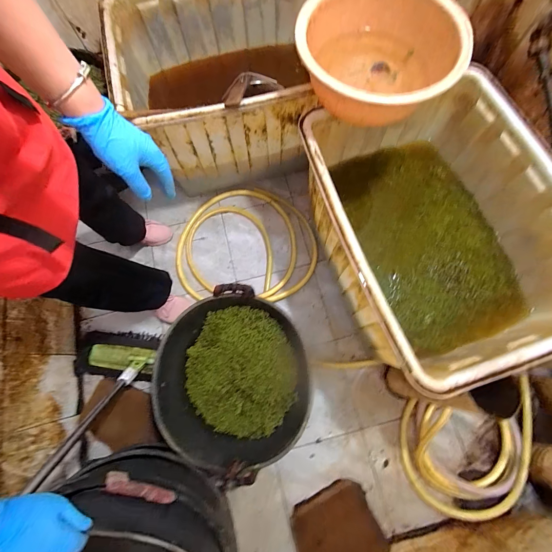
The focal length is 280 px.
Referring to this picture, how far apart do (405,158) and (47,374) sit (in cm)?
134.8

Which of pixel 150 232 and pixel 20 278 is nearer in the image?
pixel 20 278

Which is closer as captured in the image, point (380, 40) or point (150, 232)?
point (380, 40)

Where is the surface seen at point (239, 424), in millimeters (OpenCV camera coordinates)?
(-114, 458, 856)

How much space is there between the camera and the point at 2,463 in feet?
2.183

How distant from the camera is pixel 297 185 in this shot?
1.155 metres

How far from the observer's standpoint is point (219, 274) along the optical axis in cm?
107.1

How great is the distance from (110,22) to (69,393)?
3.867ft

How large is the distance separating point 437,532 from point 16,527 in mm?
1004

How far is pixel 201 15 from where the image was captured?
96.5cm

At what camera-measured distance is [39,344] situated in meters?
0.850

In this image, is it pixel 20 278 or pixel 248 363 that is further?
pixel 248 363

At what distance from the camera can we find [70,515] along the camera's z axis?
411mm

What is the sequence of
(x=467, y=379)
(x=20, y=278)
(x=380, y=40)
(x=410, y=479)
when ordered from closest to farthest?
(x=20, y=278)
(x=467, y=379)
(x=380, y=40)
(x=410, y=479)

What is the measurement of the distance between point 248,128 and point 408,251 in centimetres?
62.1

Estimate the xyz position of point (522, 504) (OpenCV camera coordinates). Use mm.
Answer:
(708, 656, 795)

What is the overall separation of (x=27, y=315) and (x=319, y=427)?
979 mm

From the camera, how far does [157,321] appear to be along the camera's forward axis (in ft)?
3.425

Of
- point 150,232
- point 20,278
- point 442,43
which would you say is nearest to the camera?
point 20,278

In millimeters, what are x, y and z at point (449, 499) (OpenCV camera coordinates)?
(528, 681, 845)

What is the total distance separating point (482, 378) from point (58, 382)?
1162 millimetres

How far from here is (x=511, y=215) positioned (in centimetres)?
79.5

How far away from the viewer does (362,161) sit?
3.031ft
